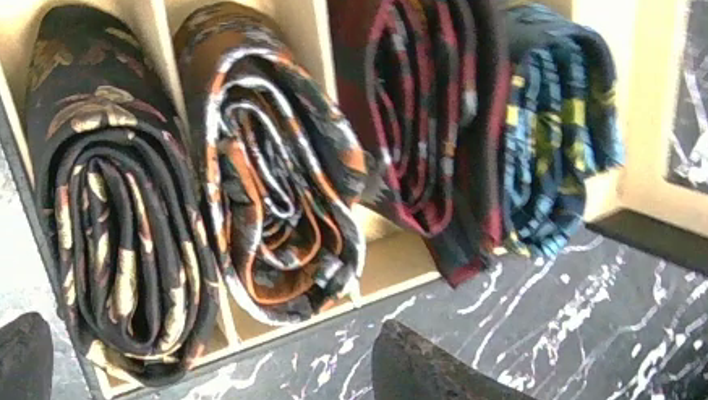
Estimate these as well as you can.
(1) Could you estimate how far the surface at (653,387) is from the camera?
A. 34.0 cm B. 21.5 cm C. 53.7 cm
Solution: C.
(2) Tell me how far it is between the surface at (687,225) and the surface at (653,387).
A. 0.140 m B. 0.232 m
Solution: B.
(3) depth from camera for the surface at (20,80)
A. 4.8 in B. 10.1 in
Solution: B.
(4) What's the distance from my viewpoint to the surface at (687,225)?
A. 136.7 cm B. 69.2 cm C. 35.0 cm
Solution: C.
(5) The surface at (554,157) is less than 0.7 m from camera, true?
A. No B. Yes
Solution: B.
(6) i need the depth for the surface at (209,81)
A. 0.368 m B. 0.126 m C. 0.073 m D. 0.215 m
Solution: D.
